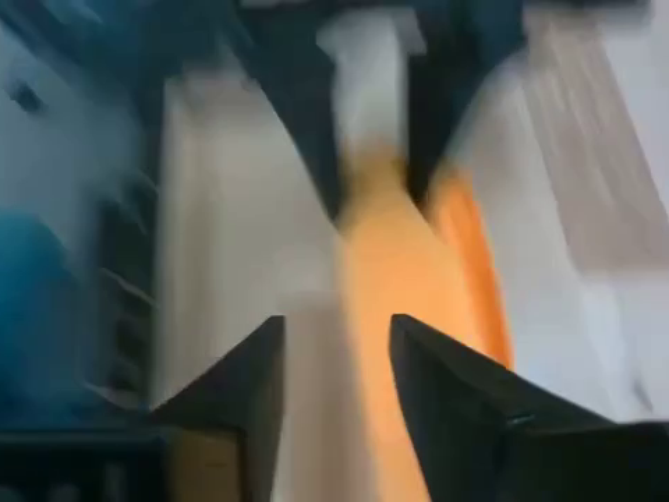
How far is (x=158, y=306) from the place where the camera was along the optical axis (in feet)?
0.66

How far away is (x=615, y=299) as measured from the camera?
207 millimetres

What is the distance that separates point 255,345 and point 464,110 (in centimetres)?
15.6

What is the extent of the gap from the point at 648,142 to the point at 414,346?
21.4 cm

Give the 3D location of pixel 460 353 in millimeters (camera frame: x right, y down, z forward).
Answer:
(23, 19, 84)

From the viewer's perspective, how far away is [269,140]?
0.23 m

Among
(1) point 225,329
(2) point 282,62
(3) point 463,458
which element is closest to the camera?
(3) point 463,458

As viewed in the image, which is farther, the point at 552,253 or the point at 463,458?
the point at 552,253

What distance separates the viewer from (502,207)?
223 millimetres

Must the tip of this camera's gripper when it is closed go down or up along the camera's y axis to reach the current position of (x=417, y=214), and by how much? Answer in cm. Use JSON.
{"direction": "up", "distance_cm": 3.7}

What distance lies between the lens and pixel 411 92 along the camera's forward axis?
21.5 cm

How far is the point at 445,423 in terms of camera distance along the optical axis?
0.08 metres

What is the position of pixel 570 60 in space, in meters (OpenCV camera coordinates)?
(0.127, -0.103, 0.255)

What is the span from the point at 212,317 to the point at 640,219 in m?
0.20

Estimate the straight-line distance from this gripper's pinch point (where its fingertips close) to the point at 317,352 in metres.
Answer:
0.09

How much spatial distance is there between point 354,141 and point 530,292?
0.361 feet

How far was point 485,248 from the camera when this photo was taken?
0.21m

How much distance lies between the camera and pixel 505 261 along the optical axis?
8.37 inches

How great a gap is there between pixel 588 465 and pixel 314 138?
0.16m

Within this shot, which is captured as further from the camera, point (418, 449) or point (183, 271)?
point (183, 271)

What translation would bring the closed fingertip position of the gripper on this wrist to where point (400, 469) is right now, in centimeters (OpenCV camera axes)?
(2.5, 6.7, 7.0)

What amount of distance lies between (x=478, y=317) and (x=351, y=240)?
0.214 feet

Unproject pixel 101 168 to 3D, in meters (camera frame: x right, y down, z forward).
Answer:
(-0.123, -0.044, 0.227)

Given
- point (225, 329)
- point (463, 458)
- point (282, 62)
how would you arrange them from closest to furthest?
point (463, 458)
point (282, 62)
point (225, 329)

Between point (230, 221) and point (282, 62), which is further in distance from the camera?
point (230, 221)

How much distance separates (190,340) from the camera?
0.20 m

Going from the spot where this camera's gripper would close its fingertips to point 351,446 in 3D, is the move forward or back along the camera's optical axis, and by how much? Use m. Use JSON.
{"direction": "forward", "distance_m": 0.073}
